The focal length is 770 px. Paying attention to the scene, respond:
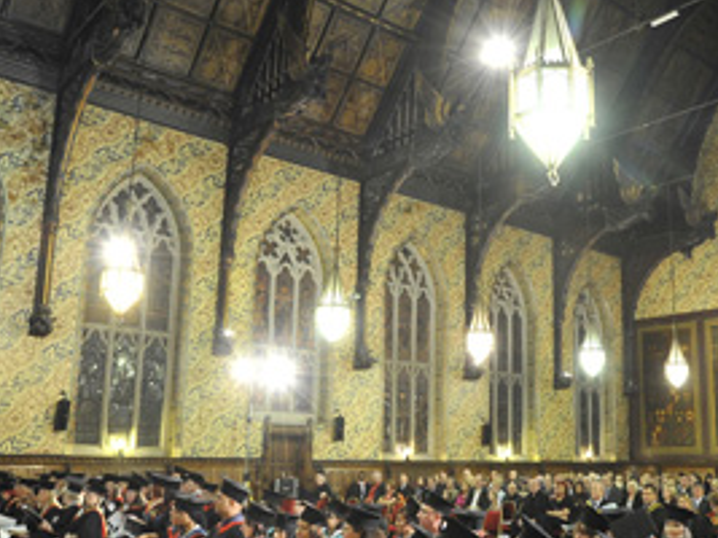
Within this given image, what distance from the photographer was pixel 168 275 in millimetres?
14825

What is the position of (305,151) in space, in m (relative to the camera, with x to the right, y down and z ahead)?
(-1.04, -2.40, 16.44)

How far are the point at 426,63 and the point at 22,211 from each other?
8194 millimetres

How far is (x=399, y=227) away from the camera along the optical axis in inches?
694

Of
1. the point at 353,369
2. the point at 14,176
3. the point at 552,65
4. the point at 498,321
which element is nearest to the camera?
the point at 552,65

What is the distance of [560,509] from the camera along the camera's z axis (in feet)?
39.0

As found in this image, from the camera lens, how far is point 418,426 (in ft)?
56.9

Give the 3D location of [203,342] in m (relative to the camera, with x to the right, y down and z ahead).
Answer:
(-2.82, 1.39, 14.65)

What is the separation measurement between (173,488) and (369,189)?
8.83 metres

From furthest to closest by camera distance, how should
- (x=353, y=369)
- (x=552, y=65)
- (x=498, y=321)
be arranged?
(x=498, y=321), (x=353, y=369), (x=552, y=65)

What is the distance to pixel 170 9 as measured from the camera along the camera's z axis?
14395mm

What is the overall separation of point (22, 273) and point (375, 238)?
6882 mm

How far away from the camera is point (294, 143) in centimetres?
1626

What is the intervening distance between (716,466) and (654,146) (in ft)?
26.9

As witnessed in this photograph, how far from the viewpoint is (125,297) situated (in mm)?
11588

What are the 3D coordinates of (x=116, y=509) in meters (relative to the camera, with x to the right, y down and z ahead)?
(-2.99, 3.03, 9.92)

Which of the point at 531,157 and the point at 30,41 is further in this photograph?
the point at 531,157

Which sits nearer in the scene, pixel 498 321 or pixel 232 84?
pixel 232 84

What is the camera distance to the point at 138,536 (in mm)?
9003

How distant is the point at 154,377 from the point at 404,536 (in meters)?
8.50

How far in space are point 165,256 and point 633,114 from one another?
11.9 m

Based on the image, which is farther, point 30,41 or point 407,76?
point 407,76

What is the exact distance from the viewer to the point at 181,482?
9.90 m
